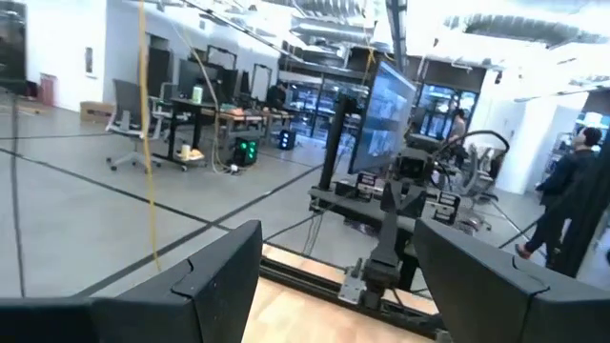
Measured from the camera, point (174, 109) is 3.97 m away.
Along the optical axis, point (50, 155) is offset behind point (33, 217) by 1.36 m.
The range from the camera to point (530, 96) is 4.63 m.
